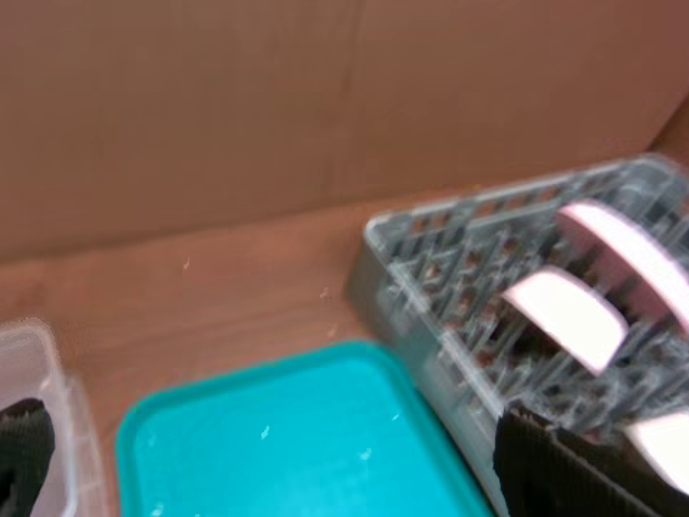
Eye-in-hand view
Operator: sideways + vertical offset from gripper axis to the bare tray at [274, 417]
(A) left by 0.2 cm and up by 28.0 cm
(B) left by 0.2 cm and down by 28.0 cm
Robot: B
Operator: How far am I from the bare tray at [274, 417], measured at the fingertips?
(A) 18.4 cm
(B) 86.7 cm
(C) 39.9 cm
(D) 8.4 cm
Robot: C
